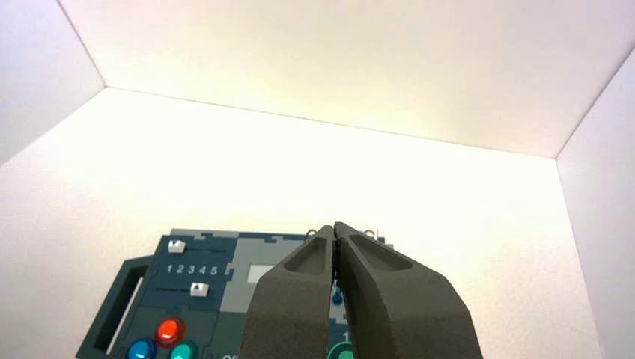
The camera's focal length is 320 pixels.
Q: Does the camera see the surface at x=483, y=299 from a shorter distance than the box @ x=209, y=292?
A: No.
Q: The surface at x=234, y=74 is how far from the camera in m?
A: About 0.685 meters.
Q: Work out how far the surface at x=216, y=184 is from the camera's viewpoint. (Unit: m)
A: About 0.597 meters.
